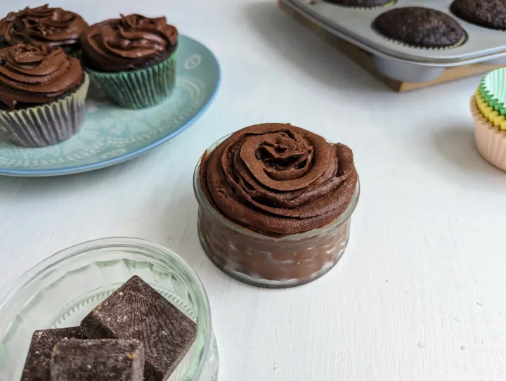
<question>the glass jar @ 269,250, width
Round it. Reply in plain English.</question>
<answer>Side to side, the width of the glass jar @ 269,250 is about 0.08 metres.</answer>
<question>What's your best estimate of how long the ridged glass jar rim @ 252,233 is? Round it. Reply in plain English.</question>
<answer>Measured along its longest side, the ridged glass jar rim @ 252,233 is about 0.08 metres.</answer>
<question>What is the depth value of the green cupcake liner @ 138,84? Round it. Reply in plain English.</question>
<answer>The green cupcake liner @ 138,84 has a depth from the camera of 0.46 metres.</answer>
<question>I'm wondering how far the green cupcake liner @ 138,84 is from the glass jar @ 269,250. Round it. Reply in plain English.</question>
<answer>A string stretched from the glass jar @ 269,250 to the green cupcake liner @ 138,84 would measure 0.19 metres.</answer>
<question>Estimate the distance between the camera and the glass jar @ 269,250. Round it. Reply in plain English.</question>
<answer>From where the picture was taken, the glass jar @ 269,250 is about 0.34 metres away.</answer>
